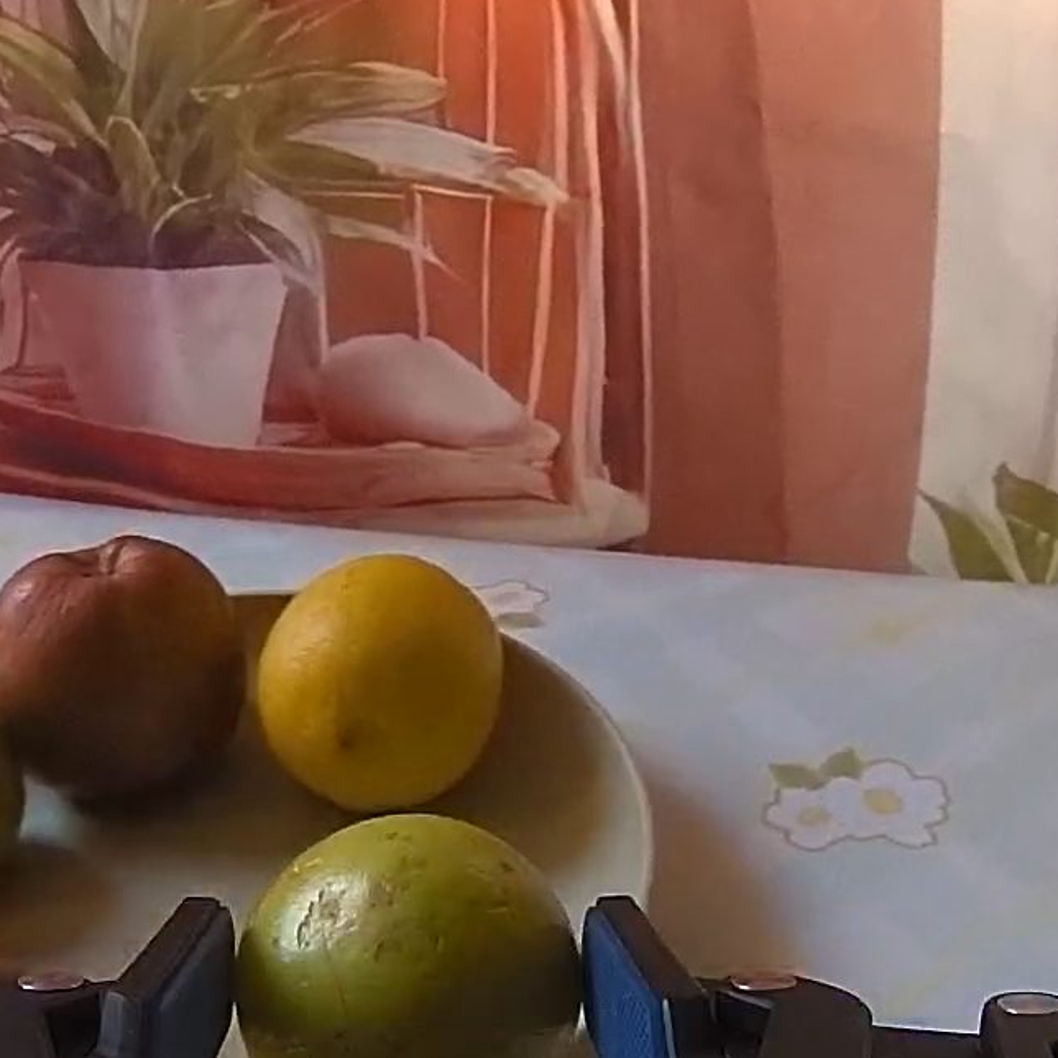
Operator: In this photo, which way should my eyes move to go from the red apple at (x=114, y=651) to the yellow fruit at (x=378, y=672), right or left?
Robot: Right.
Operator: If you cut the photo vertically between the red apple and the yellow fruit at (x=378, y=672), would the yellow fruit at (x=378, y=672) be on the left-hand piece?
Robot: No.
